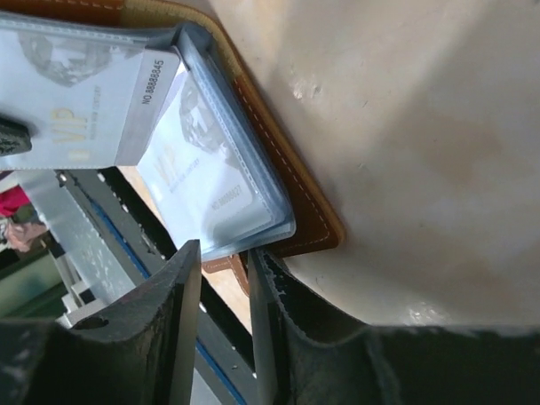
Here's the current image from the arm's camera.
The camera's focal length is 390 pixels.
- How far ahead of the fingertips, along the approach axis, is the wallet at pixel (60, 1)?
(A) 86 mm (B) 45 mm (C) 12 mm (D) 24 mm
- D
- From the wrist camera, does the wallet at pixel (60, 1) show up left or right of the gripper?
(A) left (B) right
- A
